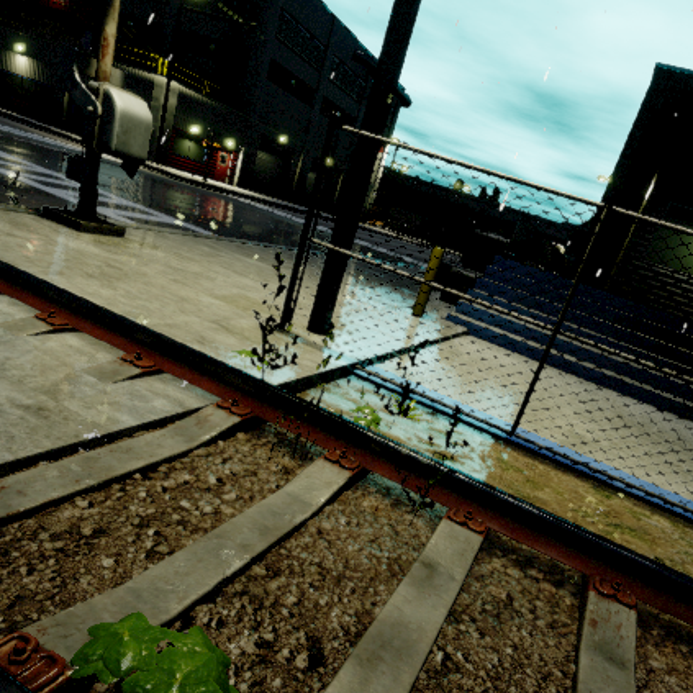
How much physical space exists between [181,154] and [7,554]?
39679 millimetres

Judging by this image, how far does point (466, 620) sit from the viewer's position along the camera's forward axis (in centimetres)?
204

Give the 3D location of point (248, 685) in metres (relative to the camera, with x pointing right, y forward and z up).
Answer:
(-0.30, 1.52, -1.04)

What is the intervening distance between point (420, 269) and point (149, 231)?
13.4 m

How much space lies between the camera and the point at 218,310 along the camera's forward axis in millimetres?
5572

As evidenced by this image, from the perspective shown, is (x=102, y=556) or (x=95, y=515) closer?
(x=102, y=556)

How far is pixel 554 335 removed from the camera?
14.4 ft

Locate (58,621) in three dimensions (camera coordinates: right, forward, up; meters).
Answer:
(-0.82, 1.49, -0.79)

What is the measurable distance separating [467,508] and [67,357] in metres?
2.56

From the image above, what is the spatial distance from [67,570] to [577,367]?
8680 mm

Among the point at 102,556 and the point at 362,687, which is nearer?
the point at 362,687

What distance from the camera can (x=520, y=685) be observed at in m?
1.76

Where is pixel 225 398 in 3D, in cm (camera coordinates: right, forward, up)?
(-73, 331, -34)

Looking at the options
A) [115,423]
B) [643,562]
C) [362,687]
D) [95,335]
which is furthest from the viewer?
[95,335]

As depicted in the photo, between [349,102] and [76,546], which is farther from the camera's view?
[349,102]

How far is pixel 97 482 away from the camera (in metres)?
2.28

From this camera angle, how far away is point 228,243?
10.7m

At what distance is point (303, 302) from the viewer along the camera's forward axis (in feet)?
24.1

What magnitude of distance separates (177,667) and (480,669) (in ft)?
4.33

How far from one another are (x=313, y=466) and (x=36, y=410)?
53.7 inches

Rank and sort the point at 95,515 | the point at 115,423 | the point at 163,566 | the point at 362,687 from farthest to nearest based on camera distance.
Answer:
1. the point at 115,423
2. the point at 95,515
3. the point at 163,566
4. the point at 362,687

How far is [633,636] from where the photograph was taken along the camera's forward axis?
2059 mm

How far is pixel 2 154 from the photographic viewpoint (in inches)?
620
